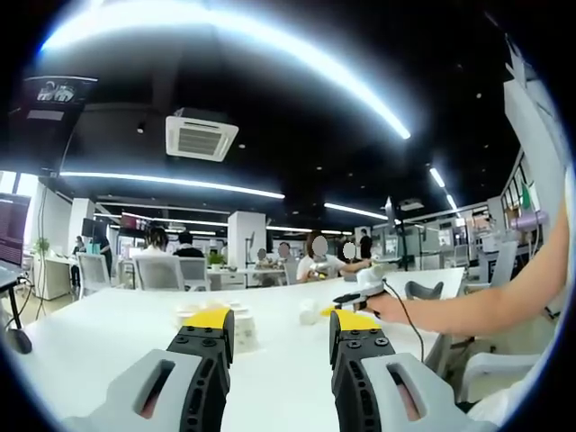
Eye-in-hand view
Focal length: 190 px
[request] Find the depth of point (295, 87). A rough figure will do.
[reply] Looking through the camera, point (295, 87) is about 187cm away.
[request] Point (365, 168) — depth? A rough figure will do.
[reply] Point (365, 168) lies at roughly 355cm from the camera.
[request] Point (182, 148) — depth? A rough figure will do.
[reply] The range from the camera to point (182, 148) is 235cm.
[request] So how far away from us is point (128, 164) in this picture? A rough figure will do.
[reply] Point (128, 164) lies at roughly 289cm from the camera.
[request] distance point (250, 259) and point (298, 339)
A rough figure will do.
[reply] In the real scene, point (250, 259) and point (298, 339) are separated by 469cm, point to point.
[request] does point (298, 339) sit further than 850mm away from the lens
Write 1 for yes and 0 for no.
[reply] 0
